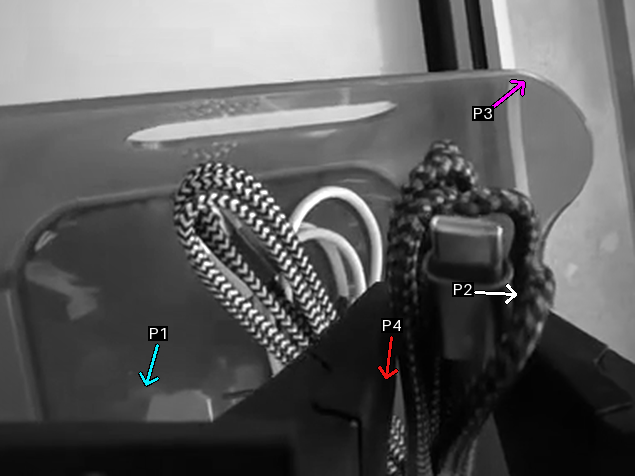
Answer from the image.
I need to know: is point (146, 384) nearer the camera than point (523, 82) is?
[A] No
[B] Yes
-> A
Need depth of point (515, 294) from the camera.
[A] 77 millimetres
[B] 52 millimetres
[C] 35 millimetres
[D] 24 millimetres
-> A
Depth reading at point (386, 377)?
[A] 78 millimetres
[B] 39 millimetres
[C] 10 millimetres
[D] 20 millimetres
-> A
